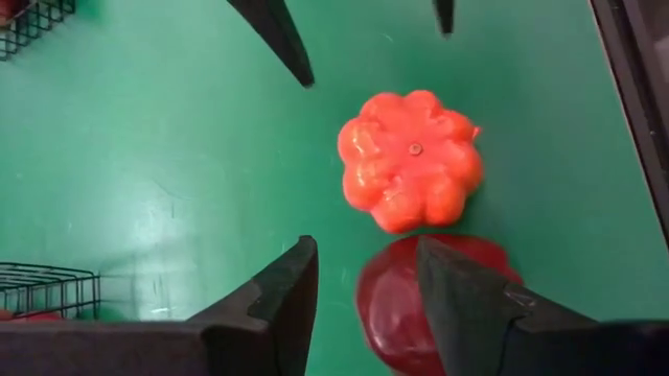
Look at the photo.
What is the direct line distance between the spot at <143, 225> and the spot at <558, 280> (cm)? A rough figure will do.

The 3D distance between the spot at <143, 225> and the spot at <558, 280> comes to 35 cm.

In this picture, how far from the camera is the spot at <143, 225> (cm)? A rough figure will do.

The spot at <143, 225> appears at a camera distance of 33 cm.

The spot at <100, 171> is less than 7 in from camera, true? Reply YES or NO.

NO

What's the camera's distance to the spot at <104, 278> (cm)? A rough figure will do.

The distance between the lens and the spot at <104, 278> is 35 cm.

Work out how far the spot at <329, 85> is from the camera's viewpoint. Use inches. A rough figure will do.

From the viewpoint of this photo, the spot at <329, 85> is 10 in away.

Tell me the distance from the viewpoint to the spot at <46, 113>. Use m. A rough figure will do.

Looking through the camera, the spot at <46, 113> is about 0.42 m away.

